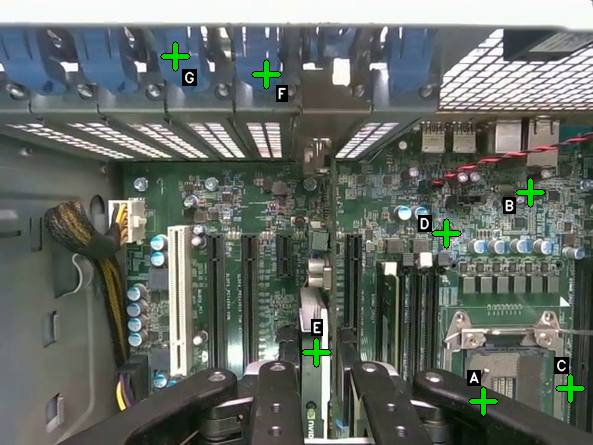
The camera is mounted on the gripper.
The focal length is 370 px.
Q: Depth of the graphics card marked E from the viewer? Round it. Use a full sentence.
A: Looking through the camera, the graphics card marked E is about 0.13 m away.
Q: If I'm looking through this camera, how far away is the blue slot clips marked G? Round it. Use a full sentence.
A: The distance from the camera to the blue slot clips marked G comes out to 0.09 m.
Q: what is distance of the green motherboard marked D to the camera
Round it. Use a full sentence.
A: Seen from the camera, the green motherboard marked D lies at a depth of 0.22 m.
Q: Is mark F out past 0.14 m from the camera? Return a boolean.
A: false
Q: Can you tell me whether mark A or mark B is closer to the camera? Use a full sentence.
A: Of mark A and mark B, the one in front from the camera's view is mark A.
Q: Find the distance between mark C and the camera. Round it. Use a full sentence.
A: Seen from the camera, mark C lies at a depth of 0.23 m.
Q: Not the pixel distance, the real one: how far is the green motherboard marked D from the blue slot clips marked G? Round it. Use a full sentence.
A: A string stretched from the green motherboard marked D to the blue slot clips marked G would measure 0.18 m.
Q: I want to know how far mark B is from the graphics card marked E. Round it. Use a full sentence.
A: The real-world distance between mark B and the graphics card marked E is approximately 0.18 m.
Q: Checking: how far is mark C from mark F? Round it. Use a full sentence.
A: The actual distance between mark C and mark F is close to 0.26 m.
